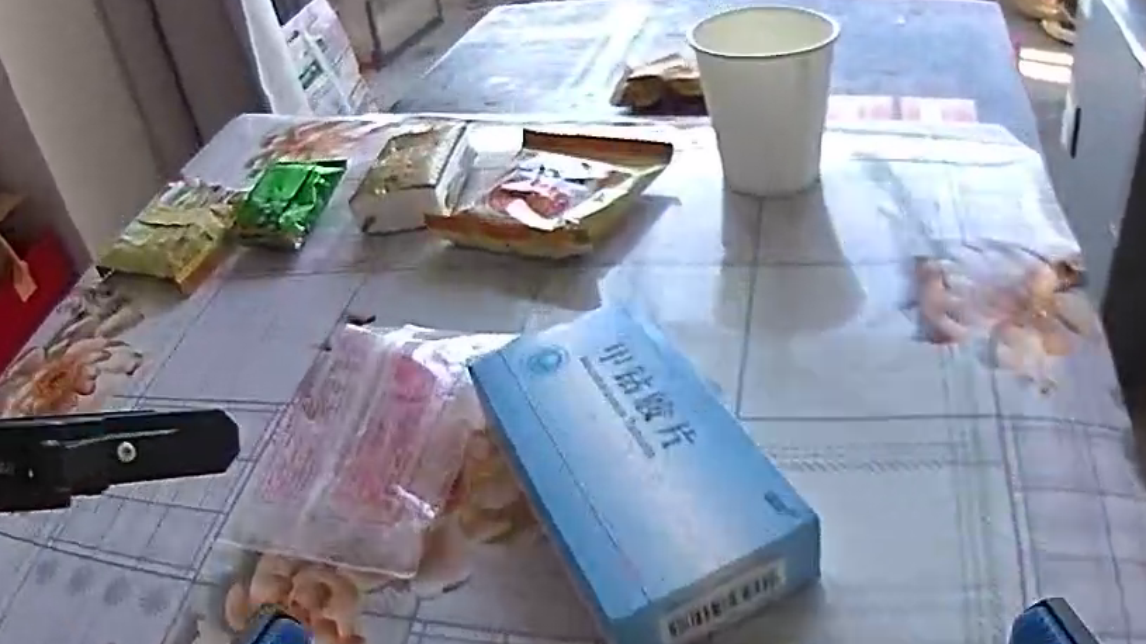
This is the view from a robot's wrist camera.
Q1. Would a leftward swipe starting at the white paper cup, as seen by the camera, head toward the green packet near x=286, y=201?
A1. yes

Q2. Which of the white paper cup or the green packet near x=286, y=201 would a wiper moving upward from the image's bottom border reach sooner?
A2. the green packet

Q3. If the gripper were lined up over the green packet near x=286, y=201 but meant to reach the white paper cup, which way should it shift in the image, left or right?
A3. right

